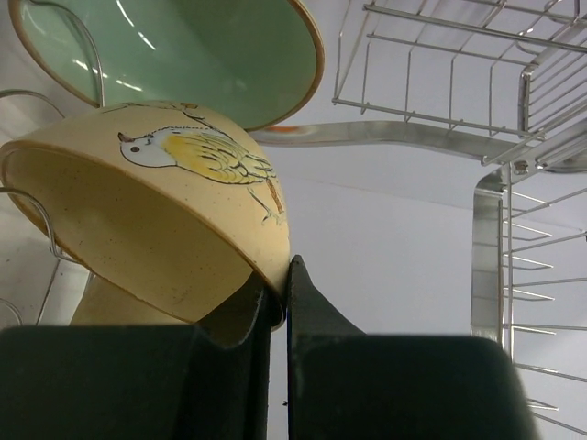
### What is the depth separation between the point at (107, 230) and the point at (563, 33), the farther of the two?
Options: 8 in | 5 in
5 in

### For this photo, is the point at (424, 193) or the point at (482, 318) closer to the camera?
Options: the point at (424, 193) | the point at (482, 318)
the point at (482, 318)

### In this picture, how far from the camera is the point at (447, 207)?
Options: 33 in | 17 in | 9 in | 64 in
33 in

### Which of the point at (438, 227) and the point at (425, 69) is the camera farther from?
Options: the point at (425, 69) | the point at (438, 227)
the point at (438, 227)

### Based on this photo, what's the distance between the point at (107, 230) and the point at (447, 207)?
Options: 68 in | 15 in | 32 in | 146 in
32 in

